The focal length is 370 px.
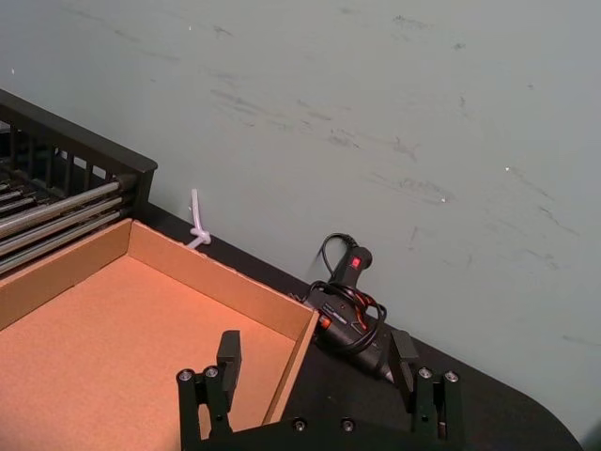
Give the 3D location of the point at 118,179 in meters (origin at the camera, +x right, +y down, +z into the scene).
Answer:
(-0.161, -0.045, 0.321)

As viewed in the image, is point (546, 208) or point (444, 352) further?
point (444, 352)

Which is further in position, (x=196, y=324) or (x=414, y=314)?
(x=414, y=314)

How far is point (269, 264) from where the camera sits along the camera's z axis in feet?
1.474

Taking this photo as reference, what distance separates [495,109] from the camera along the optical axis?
0.328 meters

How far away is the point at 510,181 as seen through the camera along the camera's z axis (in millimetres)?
345

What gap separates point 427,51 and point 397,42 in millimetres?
28

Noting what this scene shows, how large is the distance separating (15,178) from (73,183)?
0.065 meters

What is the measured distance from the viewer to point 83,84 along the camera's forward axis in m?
0.442

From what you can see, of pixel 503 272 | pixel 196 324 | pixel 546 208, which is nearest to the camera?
pixel 196 324

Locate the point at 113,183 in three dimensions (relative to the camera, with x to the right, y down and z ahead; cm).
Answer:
(-16.2, -4.1, 31.5)

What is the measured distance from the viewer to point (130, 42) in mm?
406

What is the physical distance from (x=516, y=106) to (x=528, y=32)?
0.058 metres

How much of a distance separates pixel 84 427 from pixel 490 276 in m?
0.369

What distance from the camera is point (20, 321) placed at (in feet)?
0.856

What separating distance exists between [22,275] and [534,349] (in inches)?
18.59

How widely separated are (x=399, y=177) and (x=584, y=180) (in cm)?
16.1

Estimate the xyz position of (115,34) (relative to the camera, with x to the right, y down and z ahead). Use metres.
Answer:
(-0.209, -0.219, 0.408)

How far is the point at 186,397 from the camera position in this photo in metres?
0.144

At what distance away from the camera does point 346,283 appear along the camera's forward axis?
1.175 ft

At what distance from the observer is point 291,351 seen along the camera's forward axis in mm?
329

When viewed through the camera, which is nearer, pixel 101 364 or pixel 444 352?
pixel 101 364

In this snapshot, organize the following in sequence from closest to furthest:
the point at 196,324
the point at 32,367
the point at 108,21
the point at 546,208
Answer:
1. the point at 32,367
2. the point at 196,324
3. the point at 546,208
4. the point at 108,21
